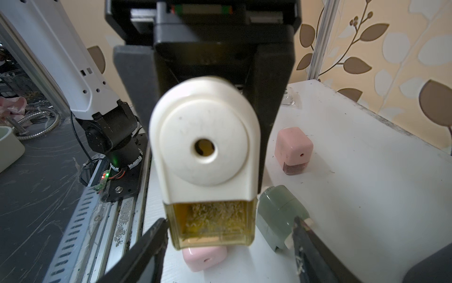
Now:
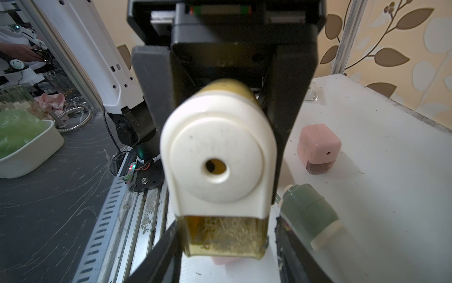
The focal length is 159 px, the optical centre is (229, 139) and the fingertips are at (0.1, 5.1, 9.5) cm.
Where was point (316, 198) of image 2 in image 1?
[289, 198]
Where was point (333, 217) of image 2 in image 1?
[304, 216]
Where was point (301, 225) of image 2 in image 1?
[275, 225]
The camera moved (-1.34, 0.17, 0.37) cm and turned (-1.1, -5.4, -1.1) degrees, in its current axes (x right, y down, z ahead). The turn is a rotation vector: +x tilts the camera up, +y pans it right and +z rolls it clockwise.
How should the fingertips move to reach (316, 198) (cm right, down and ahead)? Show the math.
Same point in image 1: (289, 198)
Lens distortion: small
Without the rotation = (289, 198) rotated by (1.1, 5.4, 1.1) degrees = (305, 198)
Disparity in x = 305 - 316 = -11 px
Pixels from centre = 305 - 229 = 76 px
Depth = (focal length · move right - pixels from centre · move ahead) / disparity = (159 · (-1.34) - 76 · 0.37) / (-11) = (-213.06 - 28.12) / (-11) = -241.18 / (-11) = 21.9 cm
Right of the camera ≈ 11.9 cm
Down from the camera ≈ 7.7 cm
From the fingertips = (right, down, depth) - fingertips = (11.9, 7.7, 21.9) - (0.1, 5.1, 9.5) = (11.8, 2.6, 12.4) cm
Between the fingers? no
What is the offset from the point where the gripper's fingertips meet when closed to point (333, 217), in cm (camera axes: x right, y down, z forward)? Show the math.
Same point in image 1: (304, 216)
Lens distortion: small
Without the rotation = (304, 216) rotated by (1.1, 5.4, 1.1) degrees = (321, 218)
Disparity in x = 321 - 333 = -12 px
Pixels from centre = 321 - 229 = 92 px
Depth = (focal length · move right - pixels from centre · move ahead) / disparity = (159 · (-1.34) - 92 · 0.37) / (-12) = (-213.06 - 34.04) / (-12) = -247.1 / (-12) = 20.6 cm
Right of the camera ≈ 13.4 cm
Down from the camera ≈ 9.6 cm
From the fingertips = (right, down, depth) - fingertips = (13.4, 9.6, 20.6) - (0.1, 5.1, 9.5) = (13.3, 4.5, 11.1) cm
Between the fingers? no
